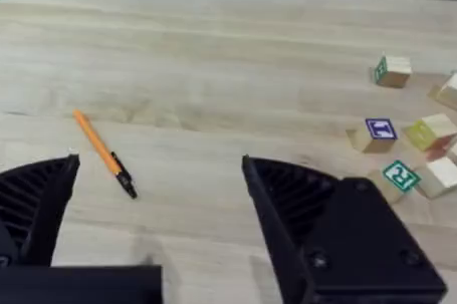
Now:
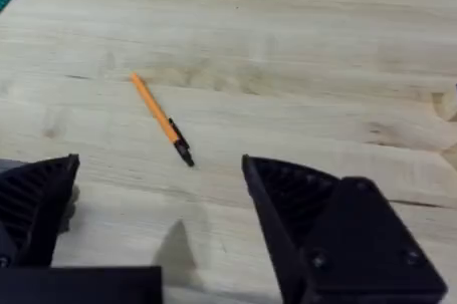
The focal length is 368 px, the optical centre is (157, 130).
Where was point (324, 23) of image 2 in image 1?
[252, 71]
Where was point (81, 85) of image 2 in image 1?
[21, 121]
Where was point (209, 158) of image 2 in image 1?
[151, 189]
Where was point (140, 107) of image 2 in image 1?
[81, 142]
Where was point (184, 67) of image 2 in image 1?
[126, 106]
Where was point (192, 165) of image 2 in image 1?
[134, 196]
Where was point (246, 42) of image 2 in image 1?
[184, 85]
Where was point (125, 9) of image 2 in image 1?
[69, 54]
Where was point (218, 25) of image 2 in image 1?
[158, 70]
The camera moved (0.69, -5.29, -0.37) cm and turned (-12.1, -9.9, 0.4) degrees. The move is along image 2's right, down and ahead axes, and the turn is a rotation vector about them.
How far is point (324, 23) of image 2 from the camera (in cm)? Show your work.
In image 1: (252, 71)
Lens distortion: small
Corrected for the turn = (252, 71) rotated by (12.1, 9.9, -0.4) degrees = (332, -21)
Shift in y = -21 − 23 = -44 px
Pixels from centre = -21 − 130 = -151 px
Depth = (focal length × move down − pixels from centre × move ahead) ÷ shift = (368 × (-5.29) − (-151) × (-0.37)) ÷ (-44) = (-1946.72 − 55.87) ÷ (-44) = -2002.59 ÷ (-44) = 45.5 cm
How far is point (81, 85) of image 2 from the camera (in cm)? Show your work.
In image 1: (21, 121)
Lens distortion: small
Corrected for the turn = (21, 121) rotated by (12.1, 9.9, -0.4) degrees = (87, 45)
Shift in y = 45 − 85 = -40 px
Pixels from centre = 45 − 130 = -85 px
Depth = (focal length × move down − pixels from centre × move ahead) ÷ shift = (368 × (-5.29) − (-85) × (-0.37)) ÷ (-40) = (-1946.72 − 31.45) ÷ (-40) = -1978.17 ÷ (-40) = 49.5 cm
